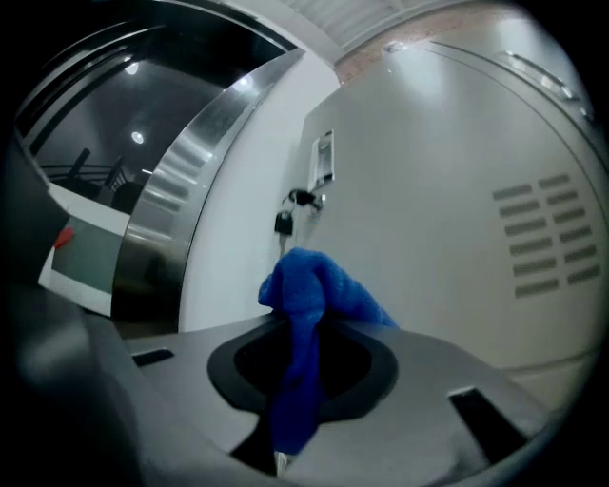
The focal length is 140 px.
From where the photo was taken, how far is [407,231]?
80 millimetres

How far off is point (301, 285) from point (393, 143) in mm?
142

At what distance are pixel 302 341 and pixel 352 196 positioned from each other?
0.122 meters

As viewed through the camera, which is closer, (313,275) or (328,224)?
(313,275)

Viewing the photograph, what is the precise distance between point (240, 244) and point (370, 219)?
161 mm

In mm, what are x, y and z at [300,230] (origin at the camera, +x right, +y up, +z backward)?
(-6, 12, -166)

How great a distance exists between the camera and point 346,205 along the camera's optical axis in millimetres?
124

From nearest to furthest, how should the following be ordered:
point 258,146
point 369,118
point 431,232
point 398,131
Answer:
1. point 431,232
2. point 398,131
3. point 369,118
4. point 258,146

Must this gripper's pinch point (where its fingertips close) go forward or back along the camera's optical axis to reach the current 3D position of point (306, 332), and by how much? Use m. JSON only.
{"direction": "back", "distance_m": 0.021}

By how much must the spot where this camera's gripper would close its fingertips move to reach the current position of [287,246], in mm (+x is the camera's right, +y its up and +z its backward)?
(-14, 46, -69)

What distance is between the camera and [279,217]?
12.1cm

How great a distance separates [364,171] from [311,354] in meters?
0.154

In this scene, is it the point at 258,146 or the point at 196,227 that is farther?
the point at 258,146

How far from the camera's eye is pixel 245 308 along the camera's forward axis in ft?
0.572

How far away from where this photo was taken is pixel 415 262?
7.2 centimetres

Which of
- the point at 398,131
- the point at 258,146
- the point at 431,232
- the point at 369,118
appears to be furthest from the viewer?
the point at 258,146

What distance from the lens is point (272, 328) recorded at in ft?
0.242

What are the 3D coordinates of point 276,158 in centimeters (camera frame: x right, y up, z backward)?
(-5.6, 16.1, -25.4)

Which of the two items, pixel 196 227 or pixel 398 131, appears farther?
pixel 196 227

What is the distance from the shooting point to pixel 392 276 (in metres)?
0.080

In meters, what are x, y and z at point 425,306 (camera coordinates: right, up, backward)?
(0.066, -0.036, -0.061)

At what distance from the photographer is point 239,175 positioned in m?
0.197

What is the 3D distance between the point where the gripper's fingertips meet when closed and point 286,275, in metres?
0.033

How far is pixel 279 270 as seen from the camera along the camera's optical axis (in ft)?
0.324

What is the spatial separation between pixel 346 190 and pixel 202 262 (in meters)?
0.178

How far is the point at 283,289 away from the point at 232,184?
174 mm

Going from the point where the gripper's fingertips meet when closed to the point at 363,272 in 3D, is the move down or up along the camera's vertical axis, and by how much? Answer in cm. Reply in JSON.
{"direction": "up", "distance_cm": 3.1}
